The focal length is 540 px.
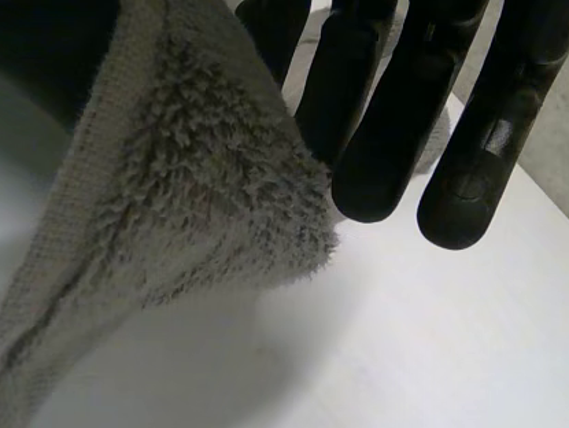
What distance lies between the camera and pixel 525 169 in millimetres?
654

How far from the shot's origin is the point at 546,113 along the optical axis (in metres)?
0.626

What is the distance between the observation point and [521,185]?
0.603 meters

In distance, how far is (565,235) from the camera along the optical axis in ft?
1.944
